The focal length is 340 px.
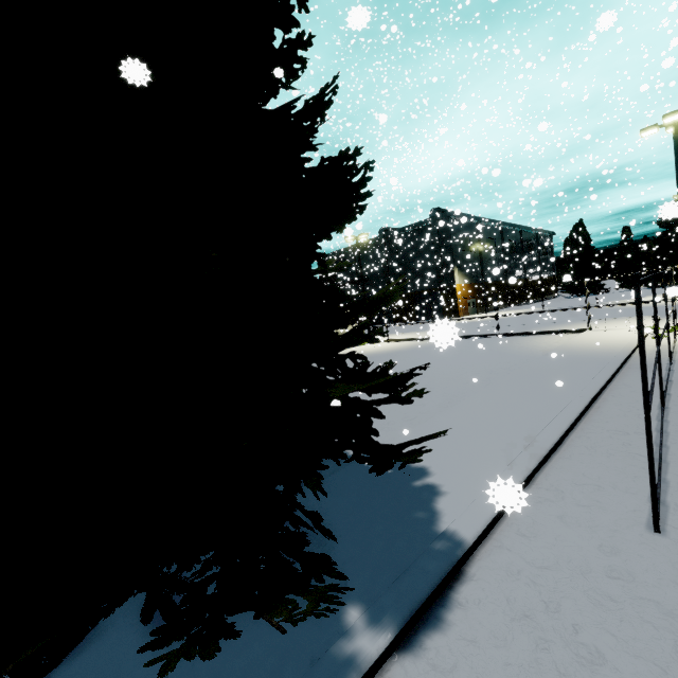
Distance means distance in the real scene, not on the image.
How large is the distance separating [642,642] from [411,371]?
9.71ft

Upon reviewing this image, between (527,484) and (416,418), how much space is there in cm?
399

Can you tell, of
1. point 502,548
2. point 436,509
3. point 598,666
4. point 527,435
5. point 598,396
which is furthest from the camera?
point 598,396

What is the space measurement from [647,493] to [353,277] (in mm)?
62669

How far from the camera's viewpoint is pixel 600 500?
478 centimetres

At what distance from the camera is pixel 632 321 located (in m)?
20.9

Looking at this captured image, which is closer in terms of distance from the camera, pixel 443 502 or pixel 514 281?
pixel 443 502

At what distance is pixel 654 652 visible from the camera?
279 centimetres

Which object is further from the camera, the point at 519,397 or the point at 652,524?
the point at 519,397

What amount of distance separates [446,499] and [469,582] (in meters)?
1.39

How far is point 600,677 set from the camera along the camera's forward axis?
8.71 feet

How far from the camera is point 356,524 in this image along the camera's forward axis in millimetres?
4773

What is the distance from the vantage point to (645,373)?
3.90 m

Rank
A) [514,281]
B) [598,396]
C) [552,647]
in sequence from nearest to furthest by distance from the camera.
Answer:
[552,647] < [514,281] < [598,396]

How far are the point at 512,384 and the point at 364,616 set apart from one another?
30.6ft

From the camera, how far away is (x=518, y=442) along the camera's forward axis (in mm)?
6648

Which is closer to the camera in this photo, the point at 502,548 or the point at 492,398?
the point at 502,548

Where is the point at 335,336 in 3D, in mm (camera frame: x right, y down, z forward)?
(-42, -30, 3797)

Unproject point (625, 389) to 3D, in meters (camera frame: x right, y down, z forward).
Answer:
(7.85, 1.38, 9.28)

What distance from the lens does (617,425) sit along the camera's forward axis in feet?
23.4

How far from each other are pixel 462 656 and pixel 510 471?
10.3ft

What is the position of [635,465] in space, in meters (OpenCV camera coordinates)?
(4.84, 2.07, 5.54)

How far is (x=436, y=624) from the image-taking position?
3.29m
